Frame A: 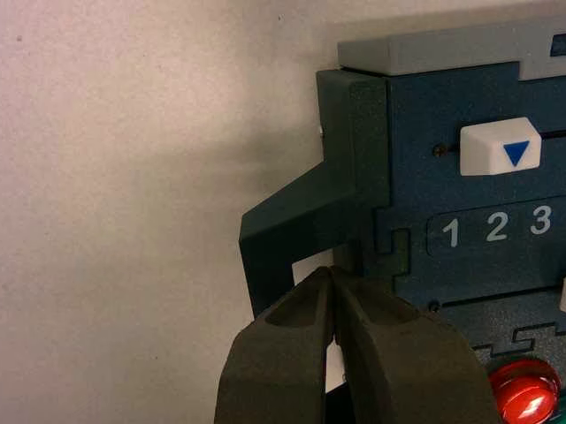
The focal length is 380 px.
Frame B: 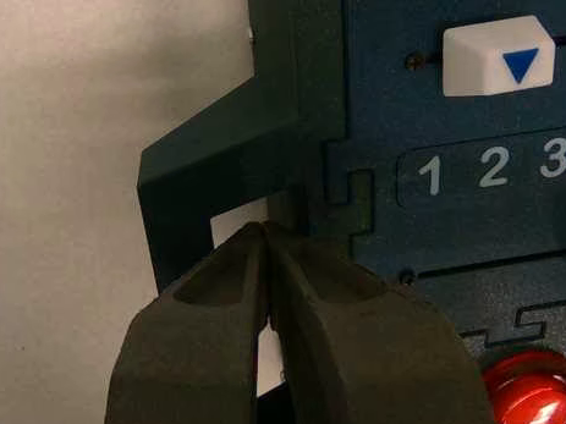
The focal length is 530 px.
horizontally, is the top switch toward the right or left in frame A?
right

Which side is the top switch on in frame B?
right

